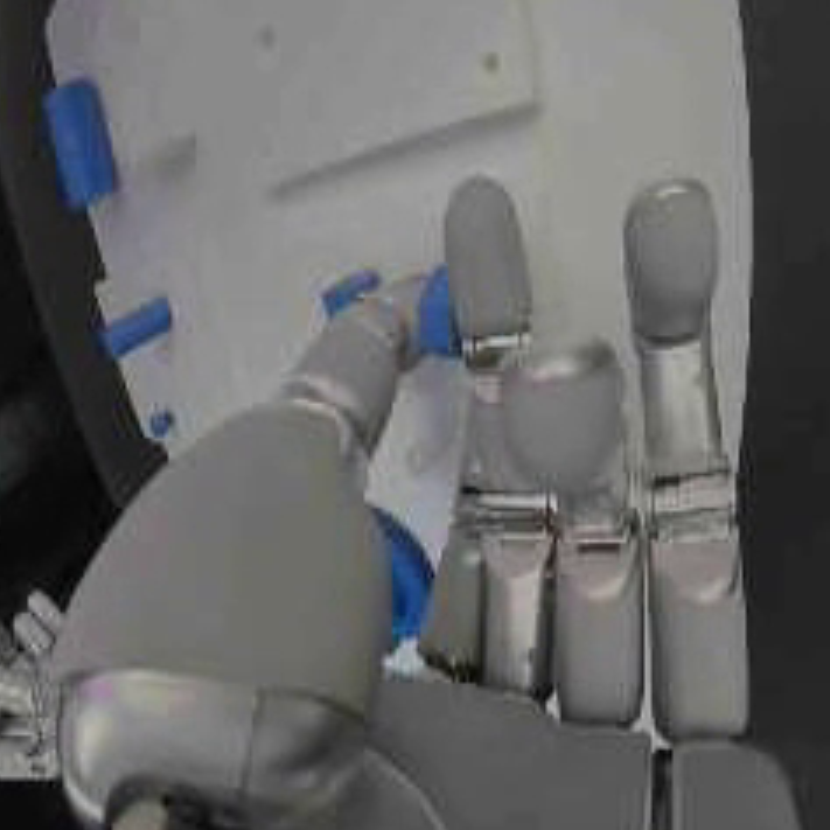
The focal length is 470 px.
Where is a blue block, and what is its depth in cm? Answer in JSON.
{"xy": [78, 138], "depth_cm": 21.5}
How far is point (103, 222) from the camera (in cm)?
27.9
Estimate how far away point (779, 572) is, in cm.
11.7
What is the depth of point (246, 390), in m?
0.229
